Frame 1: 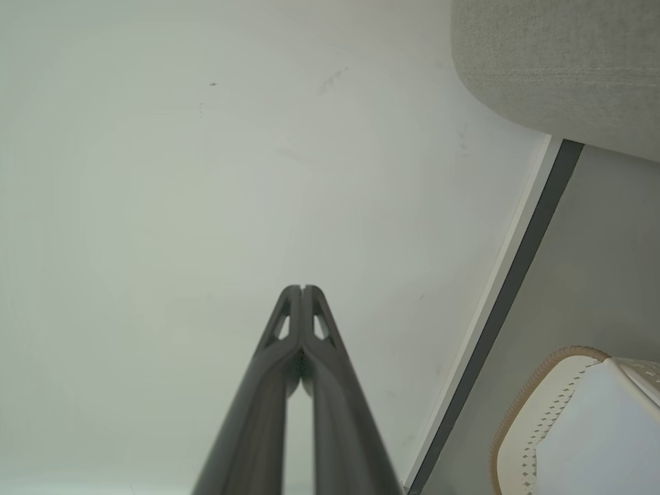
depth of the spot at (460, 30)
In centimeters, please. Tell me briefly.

Estimated at 33.5 cm.

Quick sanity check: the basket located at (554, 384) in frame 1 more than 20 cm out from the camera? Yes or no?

yes

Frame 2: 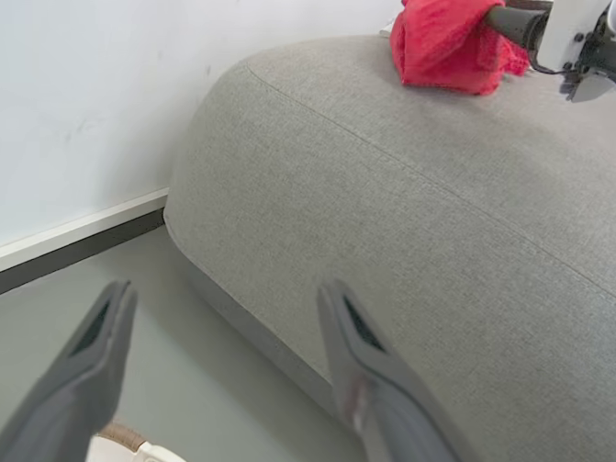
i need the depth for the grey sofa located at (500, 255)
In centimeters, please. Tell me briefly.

Roughly 36.4 cm from the viewpoint.

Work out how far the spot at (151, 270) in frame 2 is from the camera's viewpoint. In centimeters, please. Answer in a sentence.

It's 63.3 cm away.

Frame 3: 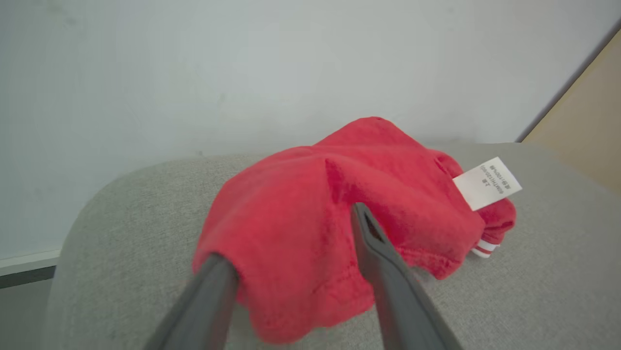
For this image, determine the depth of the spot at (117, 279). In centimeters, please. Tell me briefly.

About 13.3 cm from the camera.

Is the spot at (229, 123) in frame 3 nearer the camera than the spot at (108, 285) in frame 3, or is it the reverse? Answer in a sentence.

The spot at (108, 285) in frame 3 is in front.

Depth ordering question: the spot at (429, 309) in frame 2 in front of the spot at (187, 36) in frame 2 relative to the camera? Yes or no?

yes

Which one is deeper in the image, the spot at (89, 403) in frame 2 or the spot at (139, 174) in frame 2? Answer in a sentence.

The spot at (139, 174) in frame 2 is further.

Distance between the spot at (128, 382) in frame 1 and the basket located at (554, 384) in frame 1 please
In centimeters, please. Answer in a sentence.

They're about 76.6 cm apart.

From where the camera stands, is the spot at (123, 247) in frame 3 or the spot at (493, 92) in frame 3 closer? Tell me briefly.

Going with the spot at (123, 247) in frame 3.

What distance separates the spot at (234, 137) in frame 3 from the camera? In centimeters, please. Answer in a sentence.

The depth is 37.6 cm.

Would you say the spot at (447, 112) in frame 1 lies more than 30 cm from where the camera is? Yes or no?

yes

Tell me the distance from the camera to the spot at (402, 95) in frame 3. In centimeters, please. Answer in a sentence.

The depth is 45.0 cm.

